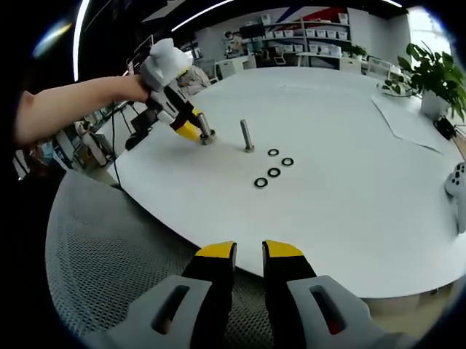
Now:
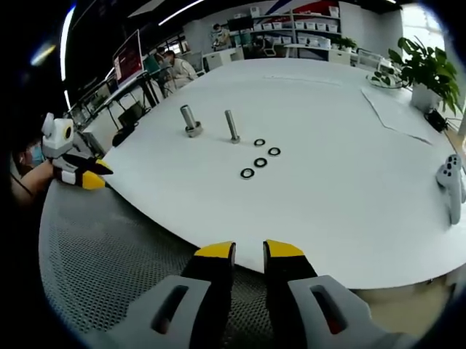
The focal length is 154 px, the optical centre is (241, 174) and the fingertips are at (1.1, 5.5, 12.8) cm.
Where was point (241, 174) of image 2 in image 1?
[255, 184]
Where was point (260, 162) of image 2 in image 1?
[273, 172]
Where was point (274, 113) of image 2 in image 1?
[288, 123]
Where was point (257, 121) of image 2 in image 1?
[270, 129]
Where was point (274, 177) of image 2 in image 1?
[287, 187]
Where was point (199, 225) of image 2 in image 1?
[210, 230]
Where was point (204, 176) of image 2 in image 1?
[218, 184]
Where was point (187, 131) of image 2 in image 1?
[201, 139]
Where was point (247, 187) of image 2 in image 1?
[260, 196]
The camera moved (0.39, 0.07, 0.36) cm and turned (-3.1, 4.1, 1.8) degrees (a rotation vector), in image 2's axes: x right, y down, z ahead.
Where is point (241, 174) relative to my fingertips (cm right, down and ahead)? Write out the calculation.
Match in image 1: (255, 184)
Lens distortion: small
Without the rotation = (255, 184) rotated by (3.1, -4.1, -1.8) degrees = (244, 175)
Disparity in x = 244 − 241 = 3 px, too small to triangulate
Depth ≈ 21.6 cm
Right of the camera = (x − centre x) × depth ÷ focal length = (241 − 241) × 21.6 ÷ 154 = 0.0 cm
Down from the camera = (y − centre y) × depth ÷ focal length = (174 − 174) × 21.6 ÷ 154 = 0.0 cm
From the fingertips = (right, down, depth) − fingertips = (0.0, 0.0, 21.6) − (1.1, 5.5, 12.8) = (-1.1, -5.5, 8.8) cm
Would closing now pinch that exact spot? no
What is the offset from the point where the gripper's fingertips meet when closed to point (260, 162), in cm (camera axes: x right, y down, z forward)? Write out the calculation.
Match in image 1: (273, 172)
Lens distortion: small
Without the rotation = (273, 172) rotated by (3.1, -4.1, -1.8) degrees = (262, 163)
Disparity in x = 262 − 260 = 2 px, too small to triangulate
Depth ≈ 22.5 cm
Right of the camera = (x − centre x) × depth ÷ focal length = (260 − 241) × 22.5 ÷ 154 = 2.8 cm
Down from the camera = (y − centre y) × depth ÷ focal length = (162 − 174) × 22.5 ÷ 154 = -1.8 cm
From the fingertips = (right, down, depth) − fingertips = (2.8, -1.8, 22.5) − (1.1, 5.5, 12.8) = (1.7, -7.3, 9.7) cm
Would closing now pinch that exact spot? no
